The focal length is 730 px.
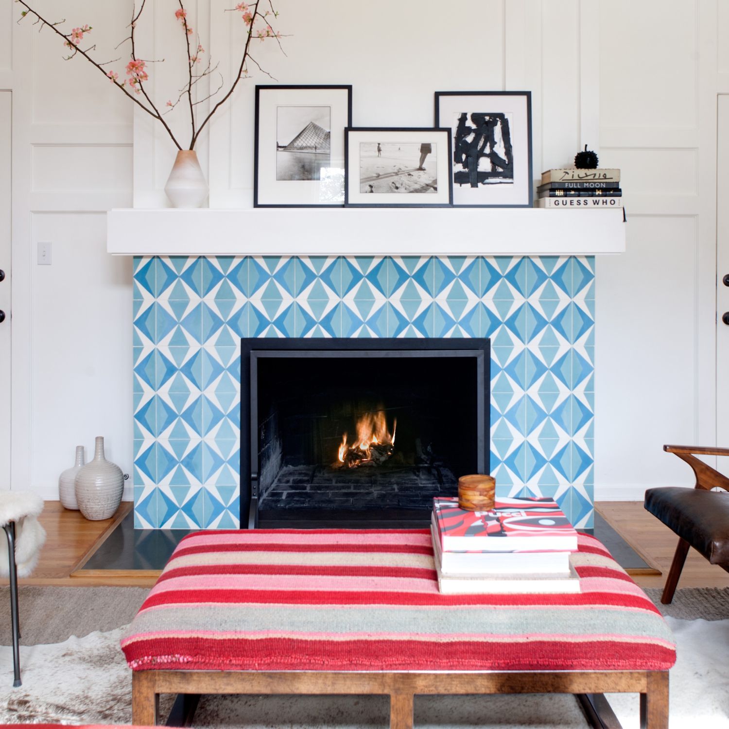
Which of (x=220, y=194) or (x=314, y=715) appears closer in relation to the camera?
(x=314, y=715)

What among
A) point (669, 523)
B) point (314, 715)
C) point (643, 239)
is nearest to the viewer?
point (314, 715)

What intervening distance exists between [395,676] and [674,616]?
1.29m

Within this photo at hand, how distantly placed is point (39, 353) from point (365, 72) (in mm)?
1929

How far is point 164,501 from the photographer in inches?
114

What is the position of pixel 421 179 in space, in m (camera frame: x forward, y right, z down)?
(2.78, 0.22, -0.71)

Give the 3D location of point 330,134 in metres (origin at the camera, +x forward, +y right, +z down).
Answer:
(2.81, -0.13, -0.89)

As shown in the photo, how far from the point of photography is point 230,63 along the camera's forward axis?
2811 millimetres

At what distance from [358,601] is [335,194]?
175cm

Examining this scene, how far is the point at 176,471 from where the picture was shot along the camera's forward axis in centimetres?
288

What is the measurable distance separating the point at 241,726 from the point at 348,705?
26 centimetres

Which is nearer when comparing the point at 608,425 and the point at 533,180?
the point at 533,180

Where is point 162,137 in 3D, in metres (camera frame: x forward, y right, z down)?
(2.85, -0.79, -0.89)

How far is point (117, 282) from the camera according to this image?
3350 mm

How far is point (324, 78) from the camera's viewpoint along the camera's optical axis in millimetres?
2822

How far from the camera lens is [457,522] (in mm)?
1588

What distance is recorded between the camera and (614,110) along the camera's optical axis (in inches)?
131

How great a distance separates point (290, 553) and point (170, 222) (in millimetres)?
1524

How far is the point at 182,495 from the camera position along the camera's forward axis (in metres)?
2.89

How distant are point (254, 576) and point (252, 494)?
1.35 m

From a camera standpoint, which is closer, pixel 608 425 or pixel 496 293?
pixel 496 293

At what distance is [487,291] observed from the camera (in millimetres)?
2836

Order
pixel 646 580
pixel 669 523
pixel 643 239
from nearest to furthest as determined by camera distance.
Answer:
pixel 669 523 → pixel 646 580 → pixel 643 239
